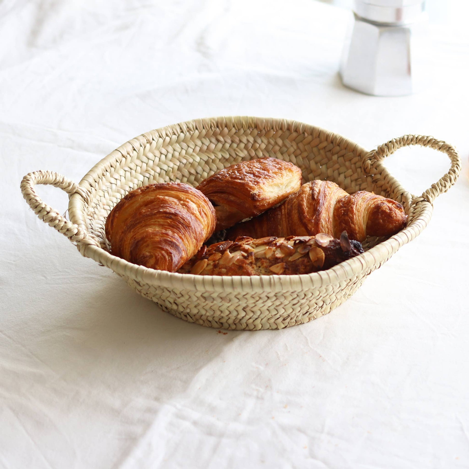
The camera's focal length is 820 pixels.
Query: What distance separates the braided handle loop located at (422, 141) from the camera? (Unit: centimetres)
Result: 69.2 cm.
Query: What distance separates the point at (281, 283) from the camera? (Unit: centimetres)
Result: 57.1 cm.
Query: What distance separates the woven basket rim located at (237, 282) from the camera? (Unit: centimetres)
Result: 56.9 cm.
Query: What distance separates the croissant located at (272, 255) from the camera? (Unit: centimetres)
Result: 61.3 cm.
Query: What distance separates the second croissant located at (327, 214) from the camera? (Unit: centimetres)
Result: 66.5 cm.
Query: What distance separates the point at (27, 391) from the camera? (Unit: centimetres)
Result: 60.1 cm.
